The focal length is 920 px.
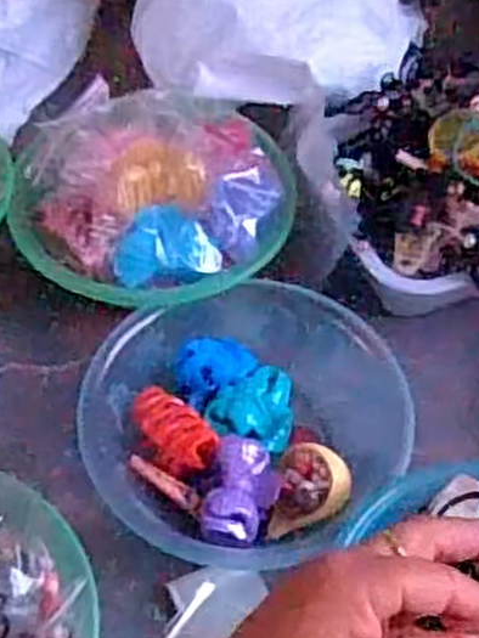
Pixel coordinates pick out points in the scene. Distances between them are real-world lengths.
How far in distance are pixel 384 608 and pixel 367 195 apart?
0.50 meters

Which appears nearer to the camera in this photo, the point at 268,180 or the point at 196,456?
the point at 196,456

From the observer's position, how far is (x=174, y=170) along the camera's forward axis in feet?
2.47

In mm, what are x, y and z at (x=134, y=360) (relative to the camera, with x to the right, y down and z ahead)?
(-82, 33, 717)

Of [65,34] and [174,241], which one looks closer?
[174,241]

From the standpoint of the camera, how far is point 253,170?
0.77 meters

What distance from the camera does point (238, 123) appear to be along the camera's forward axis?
829mm

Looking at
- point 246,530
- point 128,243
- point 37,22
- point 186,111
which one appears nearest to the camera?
point 246,530

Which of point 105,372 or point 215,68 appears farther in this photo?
point 215,68

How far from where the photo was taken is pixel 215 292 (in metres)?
0.74

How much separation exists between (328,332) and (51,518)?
0.878 ft

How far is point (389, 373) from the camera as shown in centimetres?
71.2

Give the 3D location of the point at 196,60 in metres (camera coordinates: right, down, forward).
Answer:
(-0.040, -0.239, 0.885)

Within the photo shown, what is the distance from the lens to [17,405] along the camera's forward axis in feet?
2.42

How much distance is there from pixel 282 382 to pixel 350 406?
0.06 m

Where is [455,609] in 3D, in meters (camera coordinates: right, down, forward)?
(0.077, 0.103, 0.317)

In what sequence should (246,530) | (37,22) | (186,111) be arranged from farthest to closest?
1. (37,22)
2. (186,111)
3. (246,530)

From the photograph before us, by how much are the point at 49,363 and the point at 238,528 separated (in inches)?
8.29

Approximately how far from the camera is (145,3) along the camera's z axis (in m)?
0.93

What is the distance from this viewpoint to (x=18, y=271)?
75.7 cm

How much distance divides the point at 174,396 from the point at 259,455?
0.08 meters

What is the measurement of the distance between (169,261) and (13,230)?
0.14m

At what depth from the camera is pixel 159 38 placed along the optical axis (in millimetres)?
908
